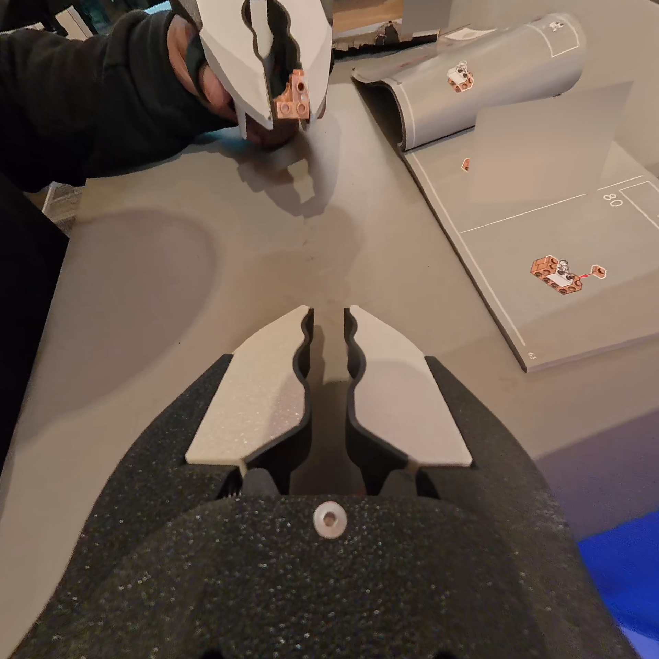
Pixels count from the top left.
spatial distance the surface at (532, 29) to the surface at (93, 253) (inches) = 15.2
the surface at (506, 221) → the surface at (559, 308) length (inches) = 2.6
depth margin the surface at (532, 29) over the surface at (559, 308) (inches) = 1.6
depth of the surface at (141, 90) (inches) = 9.7
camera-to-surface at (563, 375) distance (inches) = 5.5
